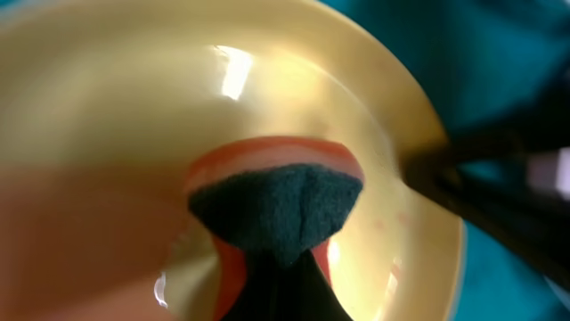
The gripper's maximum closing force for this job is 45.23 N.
please estimate depth for the glossy plate at (134, 107)
[centimeters] Tell me briefly.
Answer: Roughly 9.2 centimetres from the viewpoint.
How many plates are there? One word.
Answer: One
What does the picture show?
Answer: A blurry close-up shows a dark gripper tip and a reddish-orange item over a shiny cream-colored plate, with a teal background.
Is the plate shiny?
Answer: Yes, the plate has a bright reflection on it.
How far away from the viewer does the surface at (447, 286) sit in centimeters? Answer in a sentence.
Answer: That's 13.5 centimetres.
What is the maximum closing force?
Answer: The maximum closing force is 45.23 N.
Estimate how far from the lens the spot at (277, 209) is. [centimeters] Tell me briefly.
Answer: Depth: 8.2 centimetres.
How far is the surface at (80, 305) from where the picture was taken in centimeters? Tell me briefly.
Answer: Close to 8.9 centimetres.
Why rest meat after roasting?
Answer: Resting helps the meat keep its juices when it is cut.
